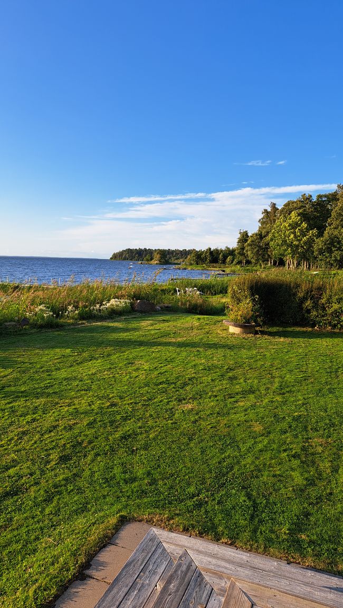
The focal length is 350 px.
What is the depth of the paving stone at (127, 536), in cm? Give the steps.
Opposite edges: (109, 543), (151, 526)
Physical size ~ 28.9 cm
Size in pixels = sqrt((151 - 109)**2 + (543 - 526)**2) = 45 px
Depth = focal length * physical size / size in pixels = 350 * 28.9 / 45 = 224.8 cm
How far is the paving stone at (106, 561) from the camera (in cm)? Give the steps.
Opposite edges: (85, 574), (133, 551)
Physical size ~ 30.9 cm
Size in pixels = sqrt((133 - 85)**2 + (574 - 551)**2) = 53 px
Depth = focal length * physical size / size in pixels = 350 * 30.9 / 53 = 204.1 cm
